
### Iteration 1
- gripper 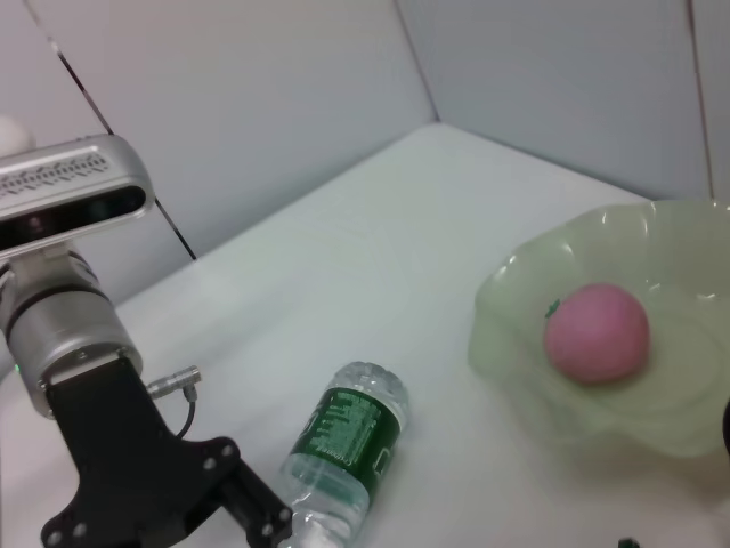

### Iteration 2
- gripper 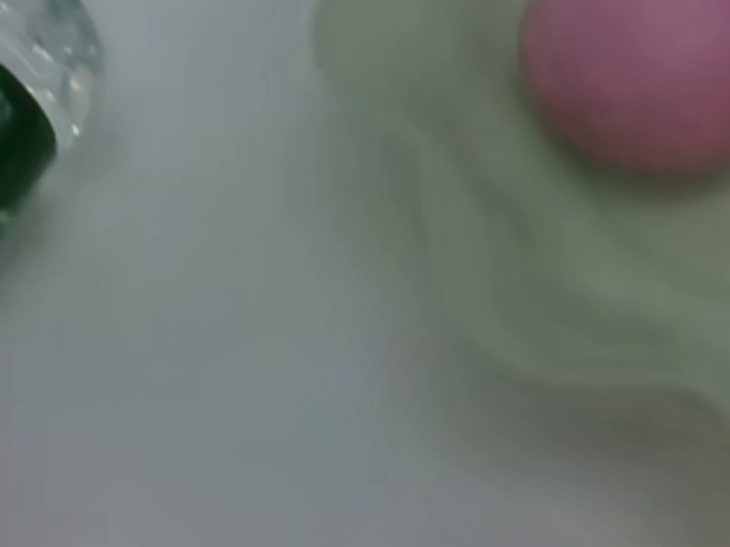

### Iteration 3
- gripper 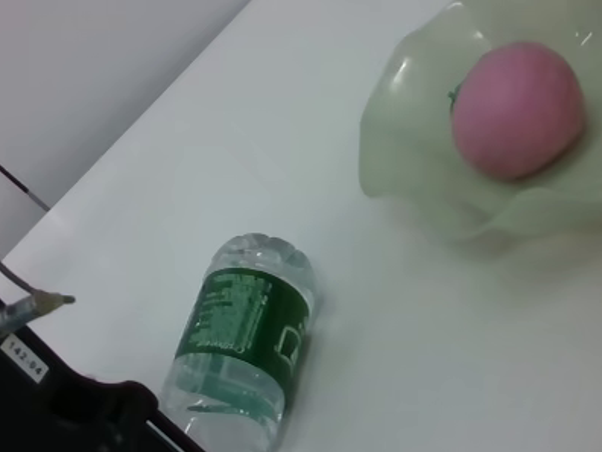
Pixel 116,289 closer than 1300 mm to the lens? Yep.
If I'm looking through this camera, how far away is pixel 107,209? 768 mm.
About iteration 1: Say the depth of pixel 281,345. 624 mm.
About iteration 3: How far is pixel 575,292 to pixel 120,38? 584 mm.
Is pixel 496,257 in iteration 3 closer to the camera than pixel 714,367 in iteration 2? Nope.
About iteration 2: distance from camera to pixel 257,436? 309 mm.
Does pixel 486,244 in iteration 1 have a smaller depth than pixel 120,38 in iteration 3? Yep.
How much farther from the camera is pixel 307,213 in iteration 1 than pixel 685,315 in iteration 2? 487 mm.
